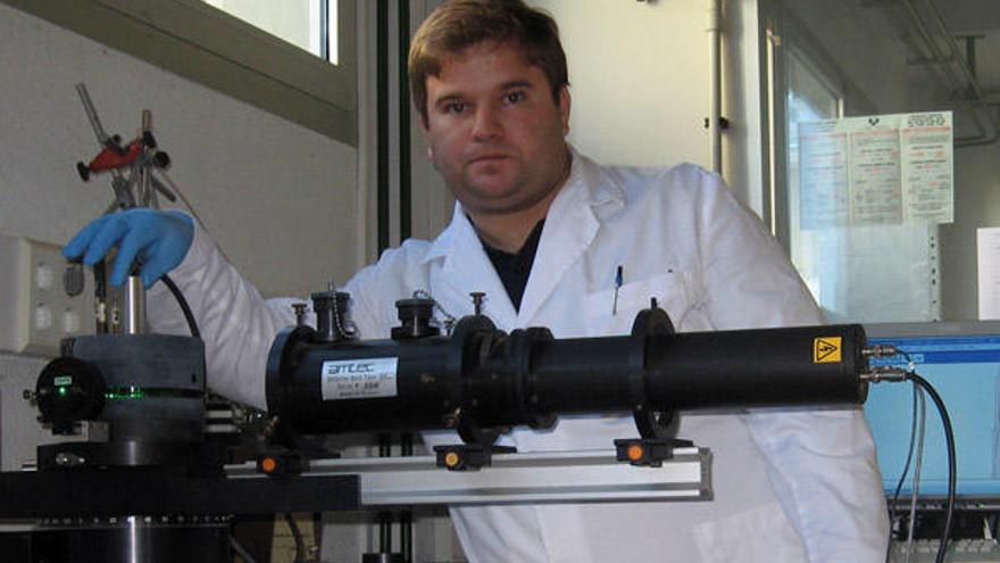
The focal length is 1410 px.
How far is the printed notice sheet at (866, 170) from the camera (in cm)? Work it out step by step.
Opposite edges: (798, 170), (954, 170)
True span ≈ 32.6 cm
Span in pixels = 954 − 798 = 156 px
Depth = focal length × true span ÷ span in pixels = 1410 × 32.6 ÷ 156 = 294.7 cm
